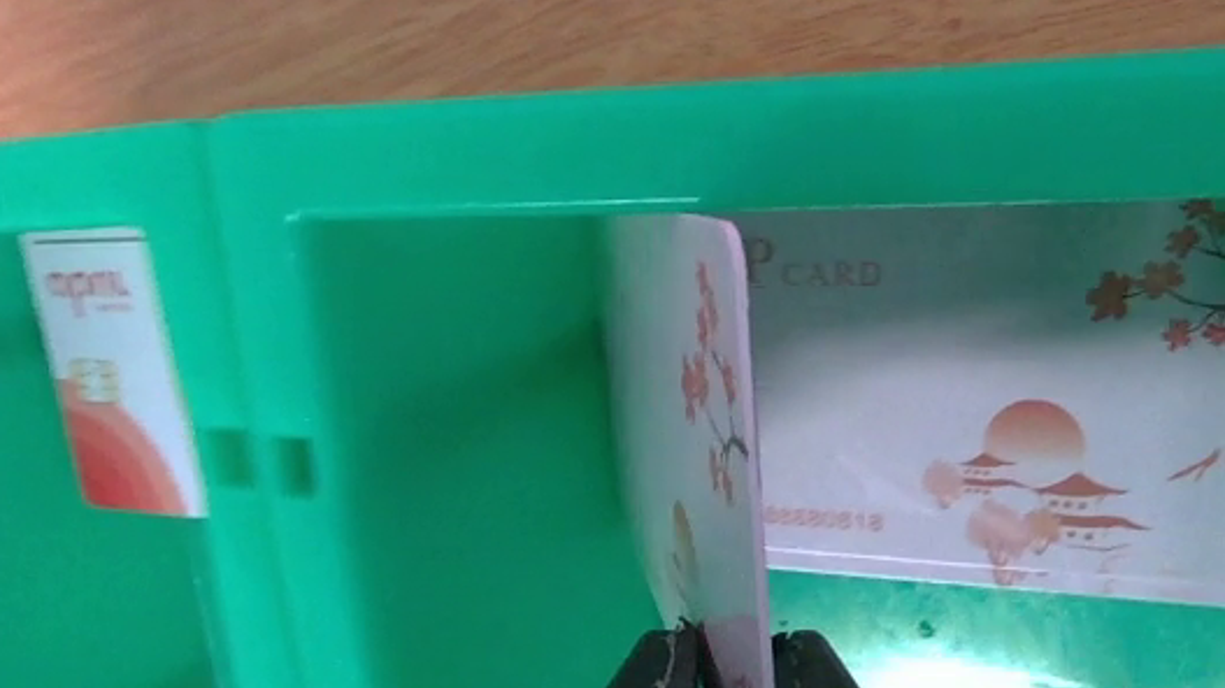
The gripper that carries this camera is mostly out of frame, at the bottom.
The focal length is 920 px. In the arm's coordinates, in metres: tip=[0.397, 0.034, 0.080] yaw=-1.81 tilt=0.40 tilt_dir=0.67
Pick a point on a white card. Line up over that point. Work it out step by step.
White card: at (693, 412)
Where the gripper would land: (731, 677)
Error right in the image ≈ -0.004 m
Error up in the image ≈ 0.029 m
Image right, in the arm's axes = (cos(yaw), sin(yaw)) = (cos(-1.81), sin(-1.81)) = (-0.237, -0.972)
Image up, in the arm's axes = (-sin(yaw), cos(yaw)) = (0.972, -0.237)
Move = error right × image right + error up × image up = -0.004 × (-0.237, -0.972) + 0.029 × (0.972, -0.237) = (0.029, -0.003) m
Target = tip + move = (0.397, 0.034) + (0.029, -0.003) = (0.426, 0.031) m
Length of the move = √(0.029² + (-0.003)²) = 0.029 m
Lined up to begin with (within 0.02 m)? 0.029 ≥ 0.02, so no
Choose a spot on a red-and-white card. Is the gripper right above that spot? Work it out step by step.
Red-and-white card: at (101, 375)
Where the gripper would land: (731, 677)
Error right in the image ≈ -0.142 m
Error up in the image ≈ 0.013 m
Image right, in the arm's axes = (cos(yaw), sin(yaw)) = (cos(-1.81), sin(-1.81)) = (-0.237, -0.972)
Image up, in the arm's axes = (-sin(yaw), cos(yaw)) = (0.972, -0.237)
Move = error right × image right + error up × image up = -0.142 × (-0.237, -0.972) + 0.013 × (0.972, -0.237) = (0.046, 0.135) m
Target = tip + move = (0.397, 0.034) + (0.046, 0.135) = (0.443, 0.169) m
Length of the move = √(0.046² + 0.135²) = 0.143 m
Lined up (within 0.02 m)? 0.143 ≥ 0.02, so no
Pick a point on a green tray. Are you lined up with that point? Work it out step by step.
Green tray: at (686, 154)
Where the gripper would land: (731, 677)
Error right in the image ≈ 0.001 m
Error up in the image ≈ 0.054 m
Image right, in the arm's axes = (cos(yaw), sin(yaw)) = (cos(-1.81), sin(-1.81)) = (-0.237, -0.972)
Image up, in the arm's axes = (-sin(yaw), cos(yaw)) = (0.972, -0.237)
Move = error right × image right + error up × image up = 0.001 × (-0.237, -0.972) + 0.054 × (0.972, -0.237) = (0.052, -0.014) m
Target = tip + move = (0.397, 0.034) + (0.052, -0.014) = (0.449, 0.020) m
Length of the move = √(0.052² + (-0.014)²) = 0.054 m
Lined up (within 0.02 m)? 0.054 ≥ 0.02, so no
